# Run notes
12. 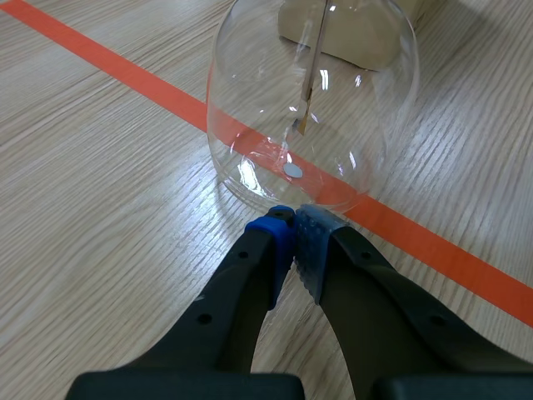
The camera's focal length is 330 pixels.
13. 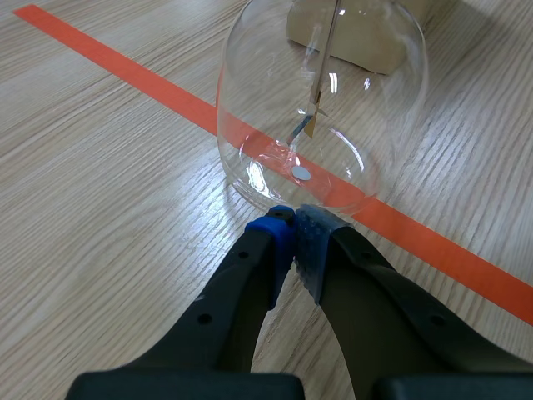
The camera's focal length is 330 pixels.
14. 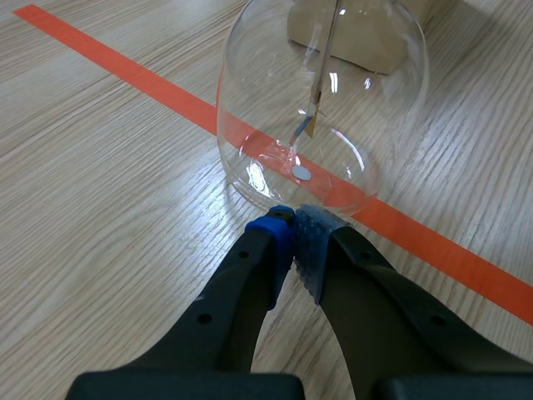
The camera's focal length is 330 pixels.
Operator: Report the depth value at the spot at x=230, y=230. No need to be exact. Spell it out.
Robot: seventeen centimetres
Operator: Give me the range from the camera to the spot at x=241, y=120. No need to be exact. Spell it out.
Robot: twenty-one centimetres
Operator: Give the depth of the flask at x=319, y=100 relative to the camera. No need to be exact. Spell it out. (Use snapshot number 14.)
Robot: twenty-three centimetres
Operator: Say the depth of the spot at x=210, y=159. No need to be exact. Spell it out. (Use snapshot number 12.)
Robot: nineteen centimetres
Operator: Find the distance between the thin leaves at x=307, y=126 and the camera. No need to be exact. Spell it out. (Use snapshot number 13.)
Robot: twenty-one centimetres
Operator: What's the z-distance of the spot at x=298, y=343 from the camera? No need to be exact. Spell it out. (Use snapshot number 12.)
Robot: fourteen centimetres
